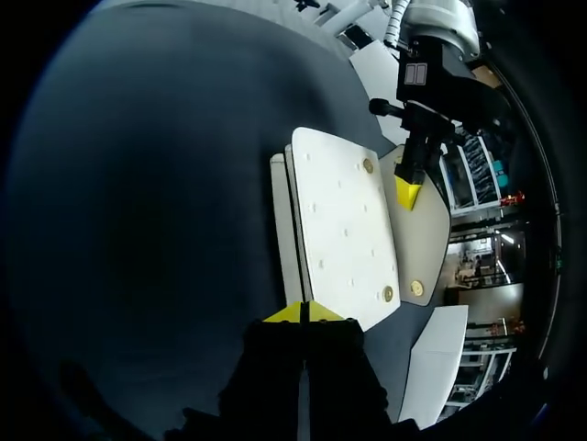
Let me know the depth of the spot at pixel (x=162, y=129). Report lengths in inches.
5.1
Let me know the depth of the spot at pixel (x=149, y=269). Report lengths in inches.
4.4
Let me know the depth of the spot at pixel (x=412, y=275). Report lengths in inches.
7.8
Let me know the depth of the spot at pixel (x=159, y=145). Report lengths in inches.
5.0
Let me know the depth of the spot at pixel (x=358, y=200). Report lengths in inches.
7.3
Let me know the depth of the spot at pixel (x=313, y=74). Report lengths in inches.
11.8
